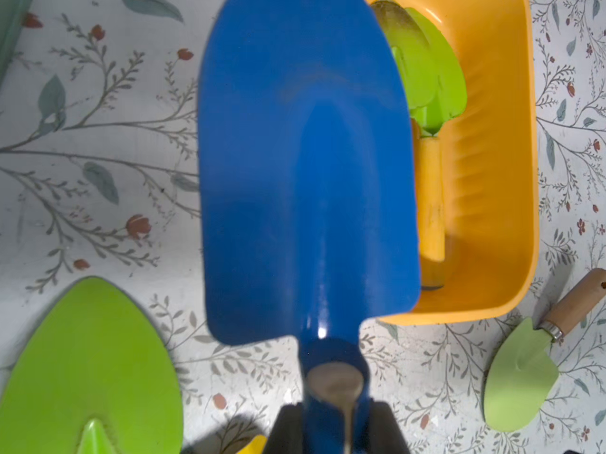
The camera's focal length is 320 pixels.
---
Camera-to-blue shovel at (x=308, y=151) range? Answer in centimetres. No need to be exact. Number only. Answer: 10
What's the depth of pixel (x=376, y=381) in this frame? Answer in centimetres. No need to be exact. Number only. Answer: 22
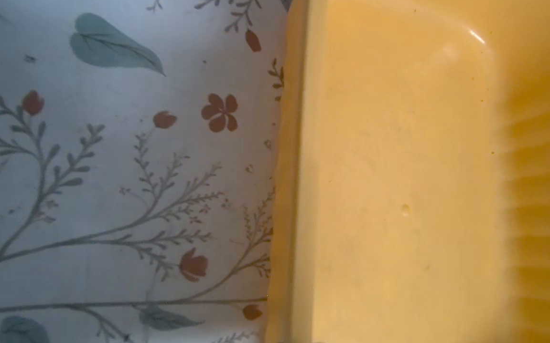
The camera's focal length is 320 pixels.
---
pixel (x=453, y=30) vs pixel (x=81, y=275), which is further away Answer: pixel (x=453, y=30)
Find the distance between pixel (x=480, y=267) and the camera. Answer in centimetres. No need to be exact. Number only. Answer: 17
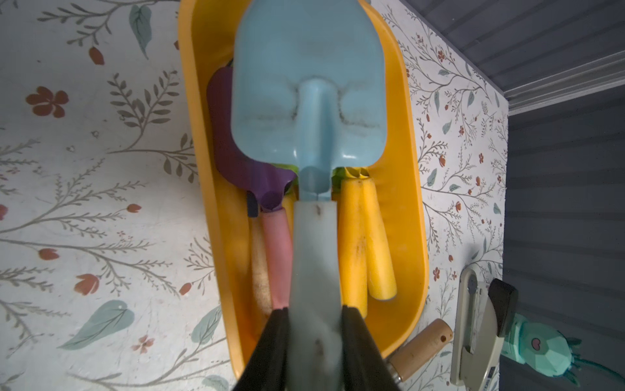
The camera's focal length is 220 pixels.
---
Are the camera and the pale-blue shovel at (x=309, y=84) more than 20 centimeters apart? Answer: no
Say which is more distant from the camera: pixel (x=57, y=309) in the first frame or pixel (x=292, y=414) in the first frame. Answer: pixel (x=57, y=309) in the first frame
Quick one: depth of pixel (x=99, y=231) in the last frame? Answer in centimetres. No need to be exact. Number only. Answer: 13
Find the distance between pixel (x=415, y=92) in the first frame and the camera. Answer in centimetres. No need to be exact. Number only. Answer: 22
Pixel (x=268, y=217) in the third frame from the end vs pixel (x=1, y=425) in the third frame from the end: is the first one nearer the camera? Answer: yes
